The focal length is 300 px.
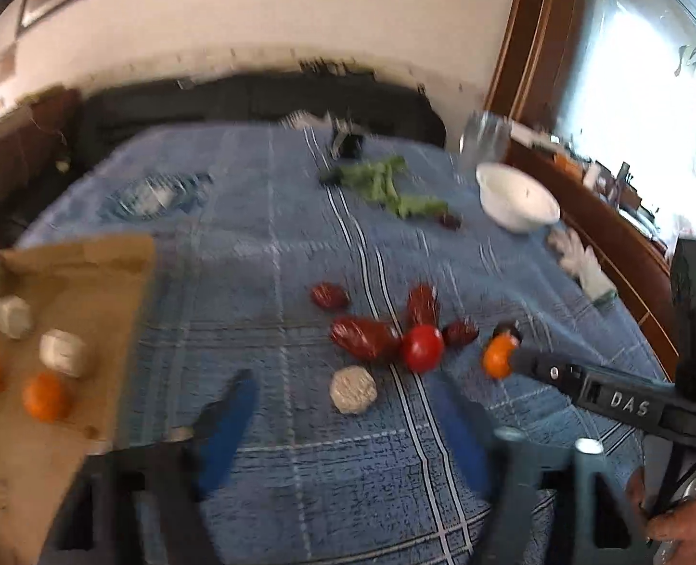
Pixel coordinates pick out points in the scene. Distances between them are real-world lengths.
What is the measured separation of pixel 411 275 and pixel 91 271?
0.281 m

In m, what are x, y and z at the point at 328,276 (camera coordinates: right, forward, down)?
(-0.015, 0.236, -0.005)

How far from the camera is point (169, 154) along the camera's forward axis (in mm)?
397

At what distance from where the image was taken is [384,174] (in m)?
0.425

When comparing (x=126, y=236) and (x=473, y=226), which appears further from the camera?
(x=473, y=226)

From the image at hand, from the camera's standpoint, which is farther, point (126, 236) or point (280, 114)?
point (280, 114)

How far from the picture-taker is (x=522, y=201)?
0.427 m

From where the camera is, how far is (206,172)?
1.177 ft

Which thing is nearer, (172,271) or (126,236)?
(126,236)

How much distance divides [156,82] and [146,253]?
4.509 feet

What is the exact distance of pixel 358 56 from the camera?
113.4cm

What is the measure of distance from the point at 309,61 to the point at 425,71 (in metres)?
0.581

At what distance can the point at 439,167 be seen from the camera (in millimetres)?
523

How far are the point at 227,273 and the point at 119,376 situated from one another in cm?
12.6

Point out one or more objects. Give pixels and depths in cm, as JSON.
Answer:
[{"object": "cardboard tray", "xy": [119, 279], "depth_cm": 18.9}, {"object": "pale fruit", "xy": [353, 389], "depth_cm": 15.6}, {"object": "orange fruit", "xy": [496, 360], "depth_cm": 18.2}]

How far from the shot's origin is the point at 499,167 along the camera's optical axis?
430 millimetres

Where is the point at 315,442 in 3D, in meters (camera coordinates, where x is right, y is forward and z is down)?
(-0.018, 0.144, 0.087)

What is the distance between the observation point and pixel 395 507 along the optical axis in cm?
12.1
